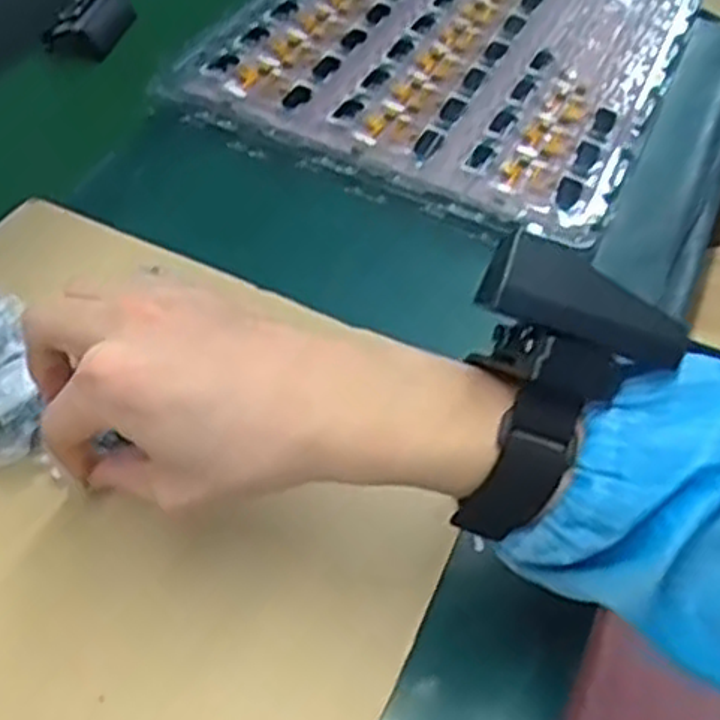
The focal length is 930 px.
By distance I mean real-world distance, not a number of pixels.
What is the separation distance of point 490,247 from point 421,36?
0.208m

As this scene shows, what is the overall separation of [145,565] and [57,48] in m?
0.441

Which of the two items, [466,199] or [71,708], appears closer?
[71,708]

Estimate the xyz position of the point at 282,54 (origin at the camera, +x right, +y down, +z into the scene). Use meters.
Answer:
(-0.054, -0.213, 0.646)

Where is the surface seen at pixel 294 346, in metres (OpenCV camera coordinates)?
(-0.024, -0.005, 0.338)

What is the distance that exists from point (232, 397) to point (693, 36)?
23.71 inches

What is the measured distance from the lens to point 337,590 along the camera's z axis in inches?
15.70

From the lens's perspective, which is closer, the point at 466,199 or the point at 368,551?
the point at 368,551

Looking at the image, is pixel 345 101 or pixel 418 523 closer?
pixel 418 523

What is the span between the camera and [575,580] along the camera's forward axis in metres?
0.333

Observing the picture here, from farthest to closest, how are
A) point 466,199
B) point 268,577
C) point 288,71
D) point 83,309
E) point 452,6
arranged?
point 452,6 > point 288,71 > point 466,199 > point 268,577 > point 83,309

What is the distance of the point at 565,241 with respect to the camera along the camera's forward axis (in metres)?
0.552

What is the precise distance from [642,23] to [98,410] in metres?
0.591

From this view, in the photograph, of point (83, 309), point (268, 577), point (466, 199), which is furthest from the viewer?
point (466, 199)

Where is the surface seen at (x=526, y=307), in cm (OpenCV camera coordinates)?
(5.7, -1.8, 32.0)

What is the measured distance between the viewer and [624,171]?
0.600m

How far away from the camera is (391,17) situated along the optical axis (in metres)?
0.694

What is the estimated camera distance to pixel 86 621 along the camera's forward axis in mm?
382

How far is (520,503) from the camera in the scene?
34.0cm

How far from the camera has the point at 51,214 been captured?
0.536 metres

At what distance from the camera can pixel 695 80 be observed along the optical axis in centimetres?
69.5

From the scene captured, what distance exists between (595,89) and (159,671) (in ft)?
1.645

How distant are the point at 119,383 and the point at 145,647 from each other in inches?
4.81
